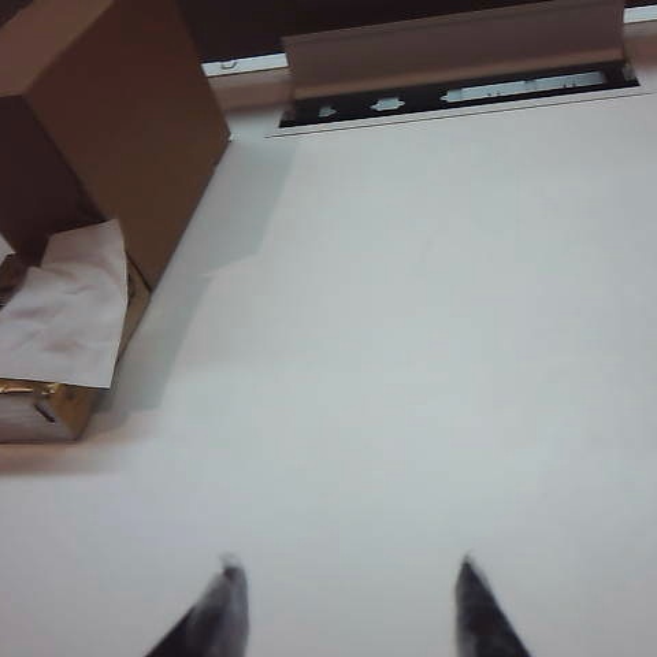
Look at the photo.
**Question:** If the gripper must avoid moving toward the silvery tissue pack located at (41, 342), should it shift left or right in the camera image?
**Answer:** right

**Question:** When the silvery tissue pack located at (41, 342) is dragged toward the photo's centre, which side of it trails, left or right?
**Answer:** left

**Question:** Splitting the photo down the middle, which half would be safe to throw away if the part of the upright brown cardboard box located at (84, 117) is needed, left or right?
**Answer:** right

